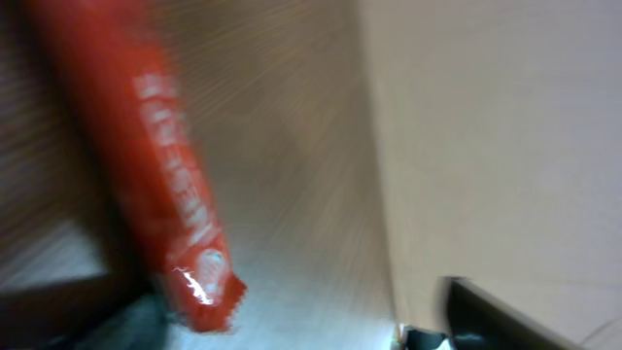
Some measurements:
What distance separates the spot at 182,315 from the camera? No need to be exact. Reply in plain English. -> It's roughly 93 mm from the lens.
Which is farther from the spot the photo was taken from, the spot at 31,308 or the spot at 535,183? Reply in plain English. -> The spot at 535,183 sits farther back.
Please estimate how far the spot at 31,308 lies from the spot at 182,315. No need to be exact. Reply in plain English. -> approx 38 mm
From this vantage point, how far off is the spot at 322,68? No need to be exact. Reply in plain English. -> Estimated at 193 mm.
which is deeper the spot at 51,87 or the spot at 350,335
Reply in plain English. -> The spot at 350,335.
